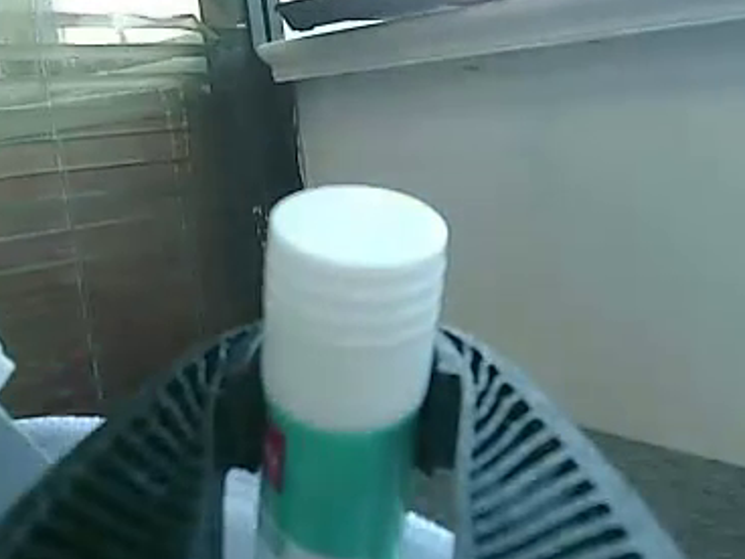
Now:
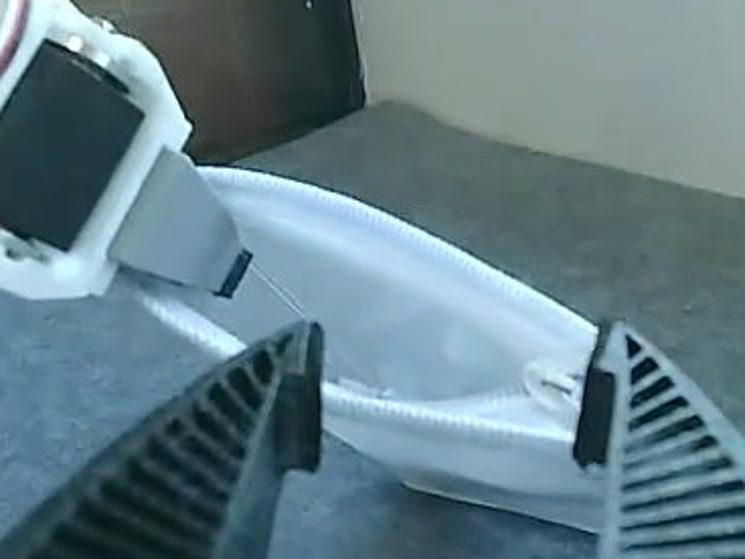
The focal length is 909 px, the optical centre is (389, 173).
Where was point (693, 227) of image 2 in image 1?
[686, 501]
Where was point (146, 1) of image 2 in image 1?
[98, 244]
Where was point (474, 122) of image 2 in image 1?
hidden
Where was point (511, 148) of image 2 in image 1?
hidden
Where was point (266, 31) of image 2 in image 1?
[223, 277]
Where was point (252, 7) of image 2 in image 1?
[209, 252]
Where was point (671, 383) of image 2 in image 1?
on the gripper
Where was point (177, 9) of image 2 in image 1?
[129, 253]
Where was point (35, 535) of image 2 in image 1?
on the gripper
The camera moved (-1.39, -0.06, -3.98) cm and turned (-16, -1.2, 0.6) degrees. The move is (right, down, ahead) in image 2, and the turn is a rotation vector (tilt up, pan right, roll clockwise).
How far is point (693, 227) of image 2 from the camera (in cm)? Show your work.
In image 1: (686, 501)
Lens distortion: small
Corrected for the turn = (686, 501) rotated by (16, 1.2, -0.6) degrees = (692, 232)
Disparity in y = 232 − 227 = 5 px, too small to triangulate
Depth ≈ 53.0 cm
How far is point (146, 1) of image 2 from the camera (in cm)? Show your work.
In image 1: (98, 244)
Lens distortion: small
Corrected for the turn = (98, 244) rotated by (16, 1.2, -0.6) degrees = (114, -9)
Disparity in x = 114 − 146 = -32 px
Pixels from centre = 114 − 389 = -275 px
Depth = (focal length × move right − pixels from centre × move ahead) / disparity = (909 × (-1.39) − (-275) × (-3.98)) / (-32) = (-1263.51 − 1094.5) / (-32) = -2358.01 / (-32) = 73.7 cm
